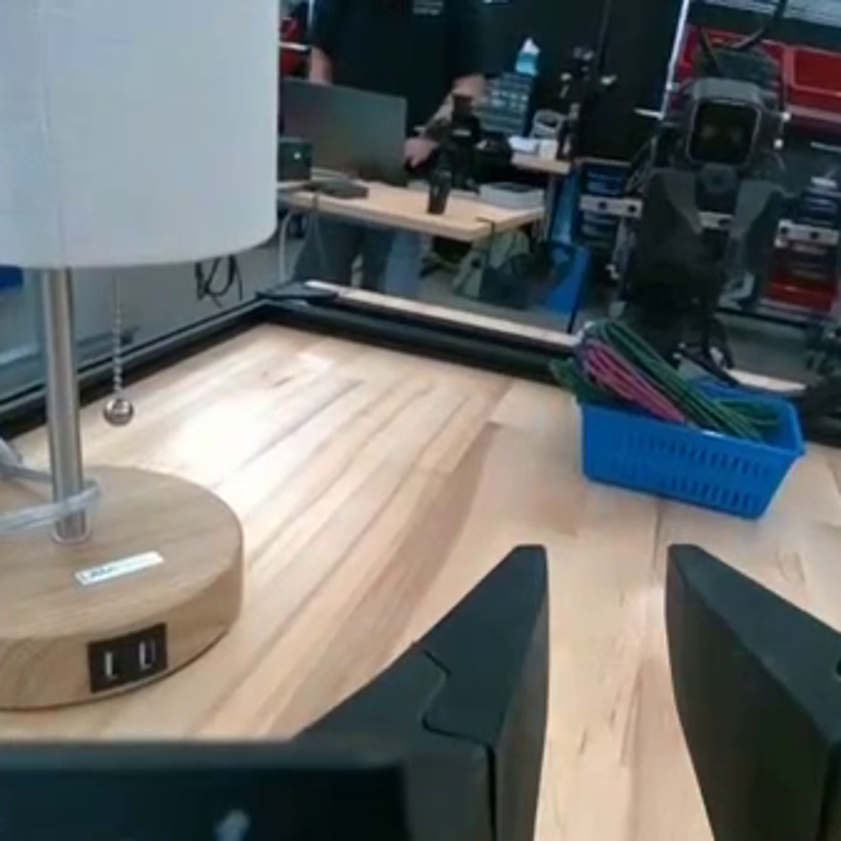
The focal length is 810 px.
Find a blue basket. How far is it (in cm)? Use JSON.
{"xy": [717, 472], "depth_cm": 54.1}
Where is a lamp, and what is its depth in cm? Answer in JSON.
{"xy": [28, 128], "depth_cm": 21.9}
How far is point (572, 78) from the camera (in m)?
4.405
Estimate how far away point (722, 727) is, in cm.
8.2
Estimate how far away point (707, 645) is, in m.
0.085
